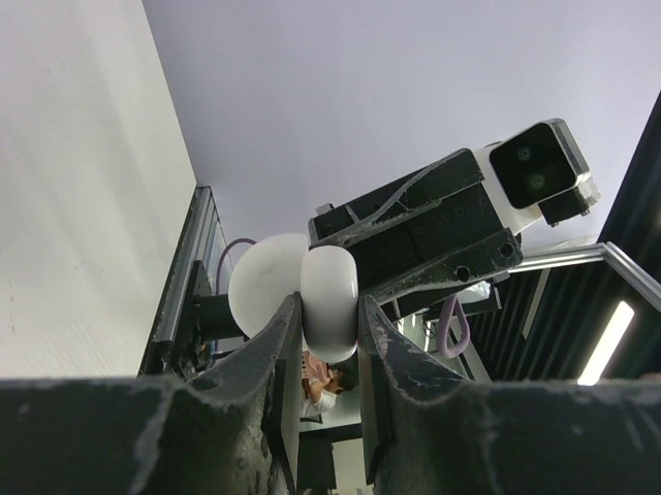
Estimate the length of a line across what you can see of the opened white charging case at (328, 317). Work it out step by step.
Actual span ≈ 4.2 cm
Edges: (328, 246), (328, 362)
Span in the image = 362 - 246 = 116 px
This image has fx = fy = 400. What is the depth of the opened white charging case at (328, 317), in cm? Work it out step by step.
Depth = focal length * actual span / span in the image = 400 * 4.2 / 116 = 14.5 cm
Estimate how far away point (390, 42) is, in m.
0.665
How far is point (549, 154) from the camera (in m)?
0.226
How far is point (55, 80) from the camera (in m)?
0.309
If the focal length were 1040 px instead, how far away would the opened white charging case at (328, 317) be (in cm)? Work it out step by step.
Depth = focal length * actual span / span in the image = 1040 * 4.2 / 116 = 37.7 cm
